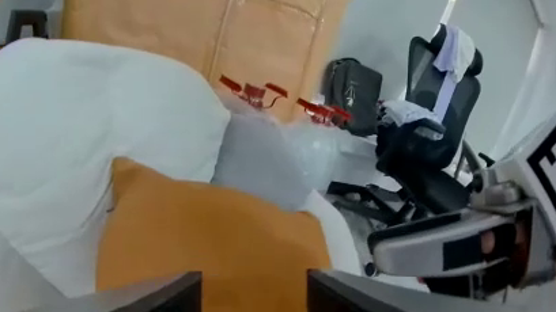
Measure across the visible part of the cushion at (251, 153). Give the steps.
Actual span: about 18.4 cm
Edge pixels: (223, 143), (301, 171)
Apparent span = sqrt((301 - 223)^2 + (171 - 143)^2) = 83 px
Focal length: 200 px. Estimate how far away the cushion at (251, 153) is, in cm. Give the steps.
Distance = focal length * actual span / apparent span = 200 * 18.4 / 83 = 44.3 cm
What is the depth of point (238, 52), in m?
0.66
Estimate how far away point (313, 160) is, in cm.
66.4
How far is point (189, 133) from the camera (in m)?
0.34
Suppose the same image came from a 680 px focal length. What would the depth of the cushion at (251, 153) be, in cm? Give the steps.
Distance = focal length * actual span / apparent span = 680 * 18.4 / 83 = 150.7 cm
